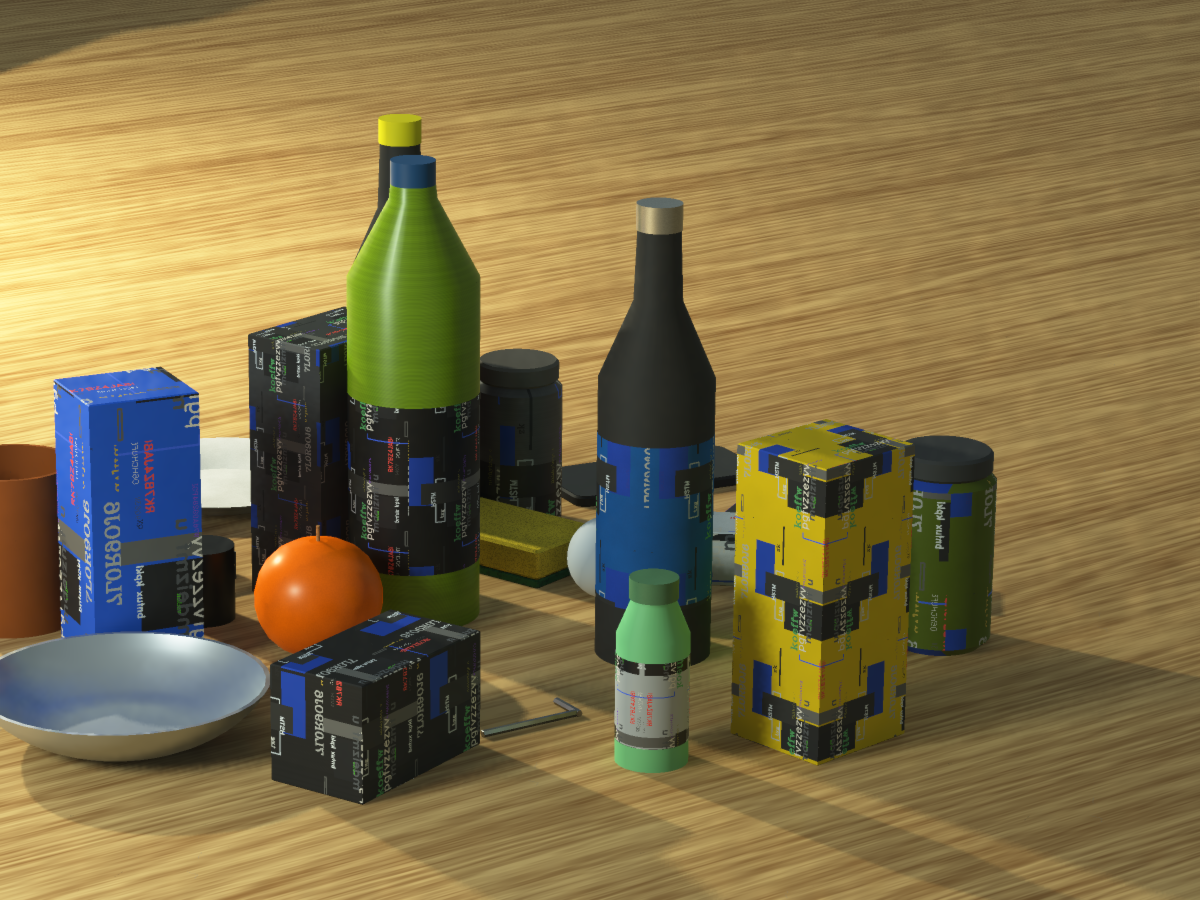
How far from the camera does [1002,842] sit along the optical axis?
216.0 centimetres

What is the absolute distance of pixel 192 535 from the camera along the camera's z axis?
2390mm

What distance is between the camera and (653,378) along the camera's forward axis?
93.44 inches

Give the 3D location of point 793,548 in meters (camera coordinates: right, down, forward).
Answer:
(0.116, 0.059, 2.248)

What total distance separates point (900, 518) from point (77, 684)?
52.7 cm

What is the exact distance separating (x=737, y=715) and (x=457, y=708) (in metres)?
0.176

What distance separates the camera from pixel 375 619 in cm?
229.3

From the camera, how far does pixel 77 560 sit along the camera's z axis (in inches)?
94.15

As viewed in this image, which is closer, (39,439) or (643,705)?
(643,705)

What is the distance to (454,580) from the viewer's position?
248.9 cm

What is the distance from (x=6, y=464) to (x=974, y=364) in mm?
949

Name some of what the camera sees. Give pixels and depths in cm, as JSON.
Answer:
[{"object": "bowl", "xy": [127, 693], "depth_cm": 235.6}]

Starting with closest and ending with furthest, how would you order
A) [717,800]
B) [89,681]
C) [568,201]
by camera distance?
1. [717,800]
2. [89,681]
3. [568,201]

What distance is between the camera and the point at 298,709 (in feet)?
7.257

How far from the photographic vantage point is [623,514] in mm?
2402

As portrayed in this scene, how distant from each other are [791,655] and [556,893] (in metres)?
0.261

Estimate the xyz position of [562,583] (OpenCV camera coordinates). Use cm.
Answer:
(-2.6, 9.2, 259.0)

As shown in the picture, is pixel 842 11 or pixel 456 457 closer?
pixel 456 457
